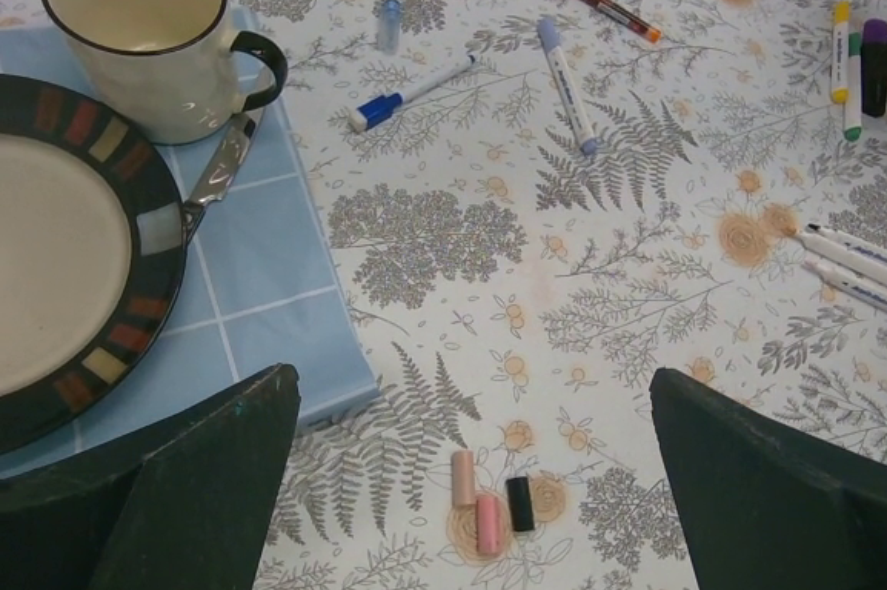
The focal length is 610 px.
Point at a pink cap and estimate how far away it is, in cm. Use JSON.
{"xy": [486, 506], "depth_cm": 34.1}
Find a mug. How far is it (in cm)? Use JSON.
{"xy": [139, 2], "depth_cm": 35.3}
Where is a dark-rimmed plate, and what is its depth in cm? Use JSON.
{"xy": [89, 198], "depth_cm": 34.5}
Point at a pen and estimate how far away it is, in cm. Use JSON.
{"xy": [548, 29], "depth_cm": 48.0}
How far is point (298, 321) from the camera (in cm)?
35.9
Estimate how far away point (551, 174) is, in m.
0.439
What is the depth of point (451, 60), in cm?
45.5
